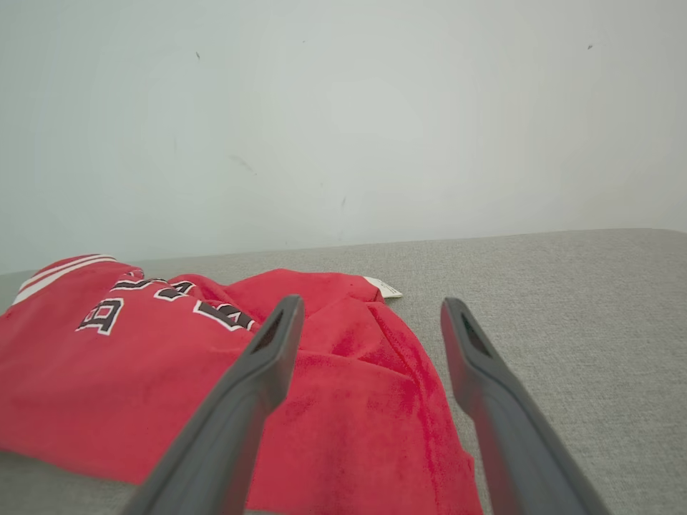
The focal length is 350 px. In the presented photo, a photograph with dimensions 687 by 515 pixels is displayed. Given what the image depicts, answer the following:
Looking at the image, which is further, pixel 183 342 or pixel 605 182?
pixel 605 182

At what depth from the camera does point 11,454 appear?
21.0cm

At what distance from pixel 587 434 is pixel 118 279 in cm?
35.8

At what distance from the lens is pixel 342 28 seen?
20.14 inches

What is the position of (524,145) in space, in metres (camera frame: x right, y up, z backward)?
(0.278, 0.174, -0.529)

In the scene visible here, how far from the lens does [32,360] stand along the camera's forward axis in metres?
0.239

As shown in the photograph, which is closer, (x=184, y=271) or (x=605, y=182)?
(x=184, y=271)

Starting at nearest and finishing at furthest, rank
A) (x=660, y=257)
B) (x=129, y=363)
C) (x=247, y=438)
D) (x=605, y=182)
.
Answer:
(x=247, y=438), (x=129, y=363), (x=660, y=257), (x=605, y=182)

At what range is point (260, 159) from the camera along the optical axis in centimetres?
60.5

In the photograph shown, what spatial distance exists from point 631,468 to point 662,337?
4.56 inches

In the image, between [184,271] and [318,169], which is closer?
[184,271]

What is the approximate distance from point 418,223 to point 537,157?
0.211m

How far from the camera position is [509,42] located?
482 mm

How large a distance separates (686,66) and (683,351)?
489mm

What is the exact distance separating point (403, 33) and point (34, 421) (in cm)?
56.4

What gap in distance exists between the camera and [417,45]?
0.503 m

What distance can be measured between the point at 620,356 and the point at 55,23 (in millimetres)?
826

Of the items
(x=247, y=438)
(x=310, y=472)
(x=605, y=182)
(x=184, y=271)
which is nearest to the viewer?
(x=247, y=438)

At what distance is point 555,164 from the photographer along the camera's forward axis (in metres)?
0.532

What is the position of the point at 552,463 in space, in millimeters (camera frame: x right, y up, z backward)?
(37, -36, -55)

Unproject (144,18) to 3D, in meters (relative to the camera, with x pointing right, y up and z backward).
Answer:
(-0.288, 0.347, -0.548)

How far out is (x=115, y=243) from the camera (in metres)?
0.720

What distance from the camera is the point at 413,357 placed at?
193 mm
